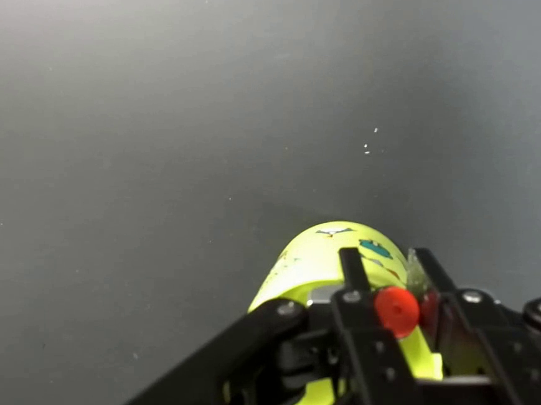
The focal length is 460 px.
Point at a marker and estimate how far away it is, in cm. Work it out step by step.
Location: (396, 311)
Opposite edges: (388, 287), (409, 335)
Size in pixels = sqrt((409 - 388)^2 + (335 - 287)^2) = 52 px
True size: about 1.7 cm
Distance from the camera = focal length * true size / size in pixels = 460 * 1.7 / 52 = 15.0 cm
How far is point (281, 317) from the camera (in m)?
0.116
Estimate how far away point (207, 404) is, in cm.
8.8
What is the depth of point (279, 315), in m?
0.117
